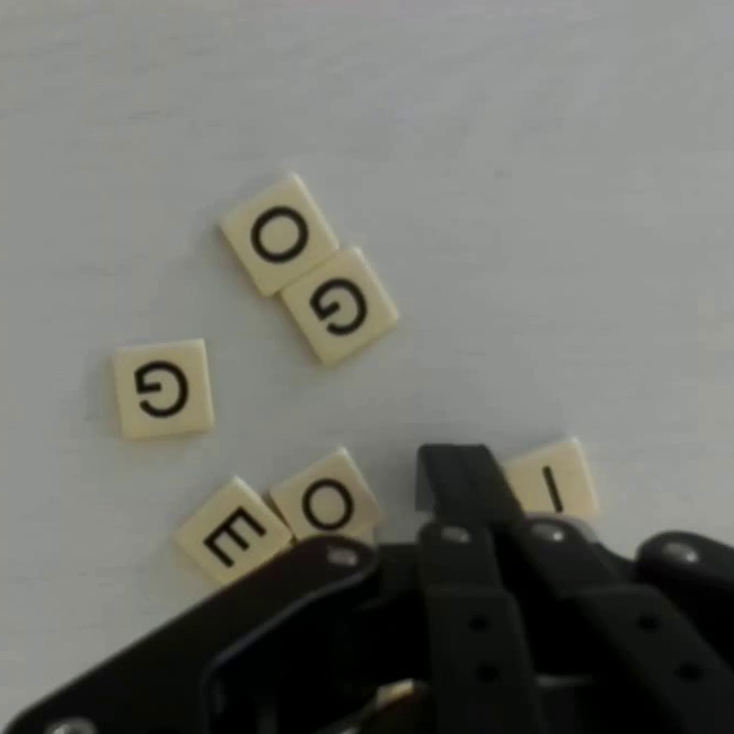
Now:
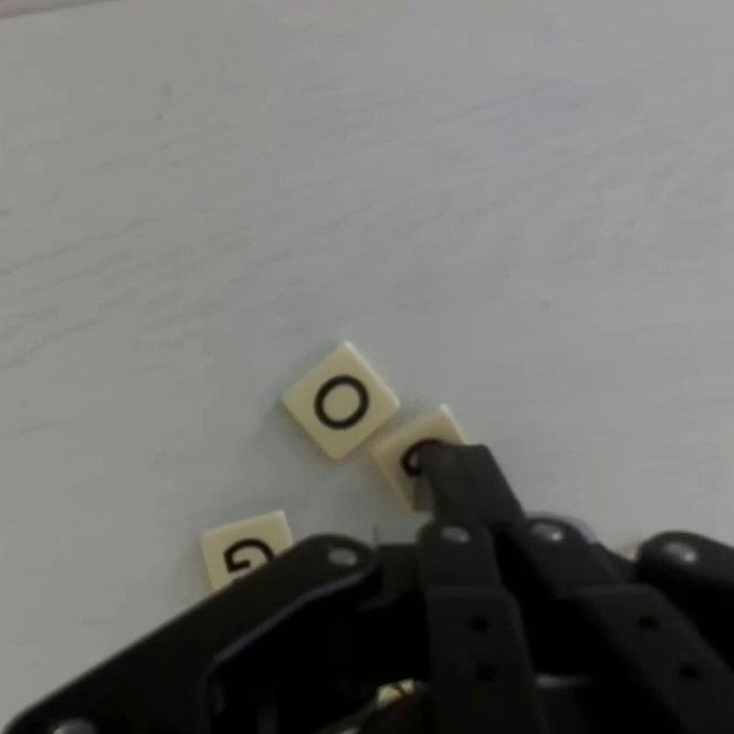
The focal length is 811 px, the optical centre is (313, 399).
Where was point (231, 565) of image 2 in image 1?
[141, 386]
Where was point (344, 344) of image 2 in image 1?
[291, 176]
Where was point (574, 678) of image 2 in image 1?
on the gripper
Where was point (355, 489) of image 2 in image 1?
[285, 328]
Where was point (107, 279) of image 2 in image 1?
[53, 64]
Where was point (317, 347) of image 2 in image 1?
[262, 175]
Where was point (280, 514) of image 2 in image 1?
[200, 343]
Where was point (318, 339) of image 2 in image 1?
[264, 168]
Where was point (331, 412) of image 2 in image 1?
[267, 244]
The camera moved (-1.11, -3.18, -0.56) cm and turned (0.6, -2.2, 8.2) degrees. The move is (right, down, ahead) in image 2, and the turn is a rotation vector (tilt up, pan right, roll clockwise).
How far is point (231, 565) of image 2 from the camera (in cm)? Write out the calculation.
Same point in image 1: (141, 386)
Lens distortion: small
Without the rotation = (141, 386) rotated by (-0.6, 2.2, -8.2) degrees = (174, 417)
Shift in y = 417 - 565 = -148 px
Pixels from centre = 417 - 399 = 18 px
Depth = (focal length * move down - pixels from centre * move ahead) / shift = (811 * (-3.18) - 18 * (-0.56)) / (-148) = (-2578.98 - (-10.08)) / (-148) = -2568.9 / (-148) = 17.4 cm
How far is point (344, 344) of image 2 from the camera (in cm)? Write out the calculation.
Same point in image 1: (291, 176)
Lens distortion: small
Without the rotation = (291, 176) rotated by (-0.6, 2.2, -8.2) degrees = (291, 188)
Shift in y = 188 - 344 = -156 px
Pixels from centre = 188 - 399 = -211 px
Depth = (focal length * move down - pixels from centre * move ahead) / shift = (811 * (-3.18) - (-211) * (-0.56)) / (-156) = (-2578.98 - 118.16) / (-156) = -2697.14 / (-156) = 17.3 cm
